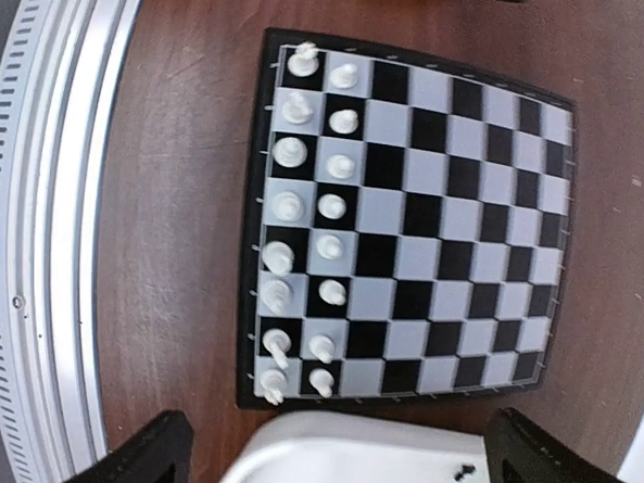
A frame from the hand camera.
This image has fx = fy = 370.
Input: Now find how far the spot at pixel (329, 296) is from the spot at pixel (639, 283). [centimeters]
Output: I get 38.8 cm.
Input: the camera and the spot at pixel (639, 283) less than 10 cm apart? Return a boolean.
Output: False
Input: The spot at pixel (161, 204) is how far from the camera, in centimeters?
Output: Roughly 24.8 cm.
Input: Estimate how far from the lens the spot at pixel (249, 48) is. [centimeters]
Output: Maybe 24.5 cm.
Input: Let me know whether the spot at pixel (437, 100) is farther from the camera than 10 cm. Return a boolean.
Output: True
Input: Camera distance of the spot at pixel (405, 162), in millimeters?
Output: Around 254 mm.
